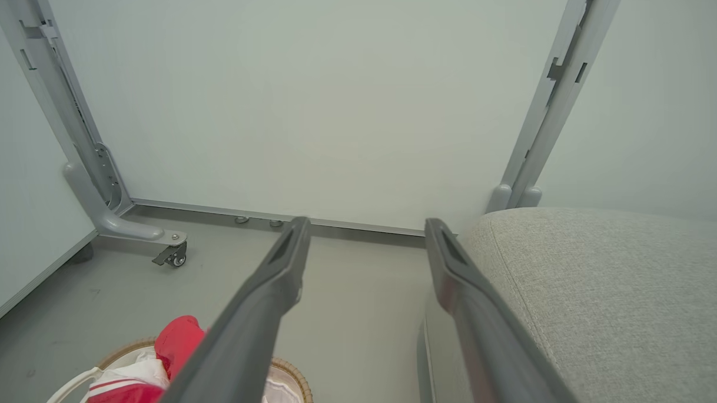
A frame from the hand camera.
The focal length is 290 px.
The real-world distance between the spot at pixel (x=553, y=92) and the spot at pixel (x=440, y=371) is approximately 54 centimetres.
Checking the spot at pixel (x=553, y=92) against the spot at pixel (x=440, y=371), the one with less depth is the spot at pixel (x=440, y=371).
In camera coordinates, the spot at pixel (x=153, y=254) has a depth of 73 centimetres.
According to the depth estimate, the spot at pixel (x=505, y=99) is 56 centimetres from the camera.
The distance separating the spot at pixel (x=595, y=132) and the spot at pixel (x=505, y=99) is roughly 20 centimetres.
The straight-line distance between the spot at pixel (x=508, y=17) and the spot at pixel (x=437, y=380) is 59 centimetres.
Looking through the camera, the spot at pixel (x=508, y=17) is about 49 centimetres away.
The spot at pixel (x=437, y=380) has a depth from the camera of 38 centimetres.
